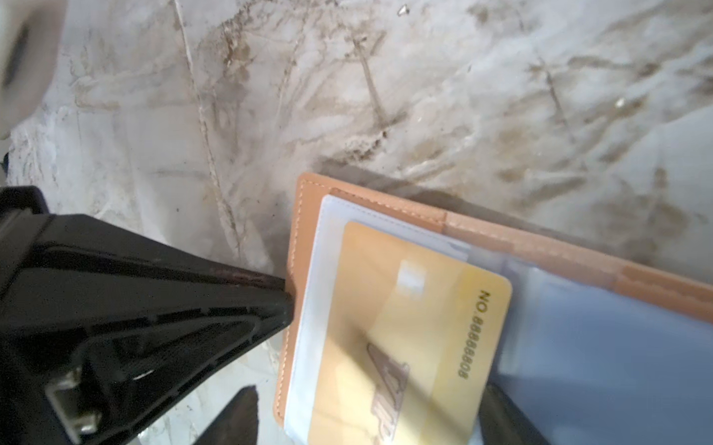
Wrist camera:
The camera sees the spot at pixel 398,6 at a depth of 10.9 cm.
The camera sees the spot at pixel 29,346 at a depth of 8.8 cm.
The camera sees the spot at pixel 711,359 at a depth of 6.8 cm.
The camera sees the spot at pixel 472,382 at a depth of 9.3 cm.
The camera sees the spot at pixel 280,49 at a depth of 14.0 cm.
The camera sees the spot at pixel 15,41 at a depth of 6.7 cm.
